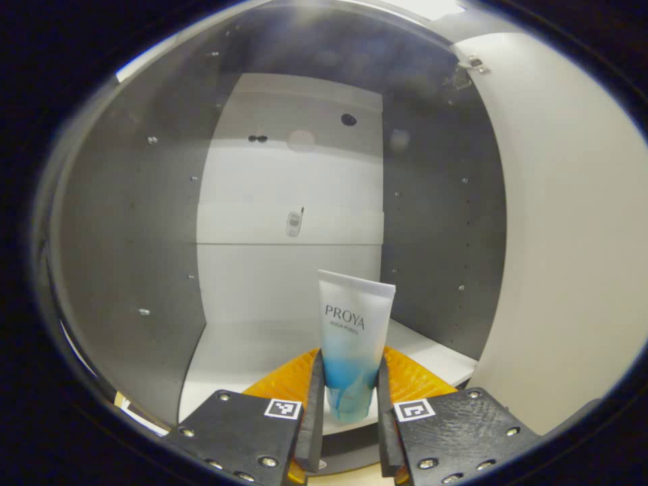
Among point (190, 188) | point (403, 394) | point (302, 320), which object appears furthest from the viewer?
point (302, 320)

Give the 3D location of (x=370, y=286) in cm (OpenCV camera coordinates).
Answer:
(2.0, 2.2, 9.1)

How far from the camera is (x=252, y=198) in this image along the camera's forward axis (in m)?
0.373

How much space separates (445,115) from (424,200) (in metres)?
0.181

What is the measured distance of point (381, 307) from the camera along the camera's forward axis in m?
0.091

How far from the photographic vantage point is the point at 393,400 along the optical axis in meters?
0.065

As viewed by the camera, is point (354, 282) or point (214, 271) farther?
point (214, 271)

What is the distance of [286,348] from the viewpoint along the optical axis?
28.8 centimetres

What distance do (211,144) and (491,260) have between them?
51.4 centimetres

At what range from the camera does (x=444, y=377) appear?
7.38 inches

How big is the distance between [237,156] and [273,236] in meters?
0.191

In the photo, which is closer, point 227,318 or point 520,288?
point 520,288

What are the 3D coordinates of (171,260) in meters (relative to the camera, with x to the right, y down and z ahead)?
(-0.195, 0.024, 0.224)

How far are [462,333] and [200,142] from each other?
53.4 cm

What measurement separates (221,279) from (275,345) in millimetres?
165

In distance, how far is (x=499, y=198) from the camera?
0.627 feet

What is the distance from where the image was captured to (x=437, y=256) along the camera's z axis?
30.5cm

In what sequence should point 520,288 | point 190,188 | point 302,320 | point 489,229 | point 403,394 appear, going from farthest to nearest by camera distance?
point 302,320 > point 190,188 > point 489,229 > point 520,288 > point 403,394

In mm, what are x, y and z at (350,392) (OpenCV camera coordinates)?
(12, 98, 96)

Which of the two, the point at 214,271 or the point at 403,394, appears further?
the point at 214,271

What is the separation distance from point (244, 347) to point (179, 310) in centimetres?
11.6

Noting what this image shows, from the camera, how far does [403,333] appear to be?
336 mm

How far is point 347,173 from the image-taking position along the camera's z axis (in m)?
0.431
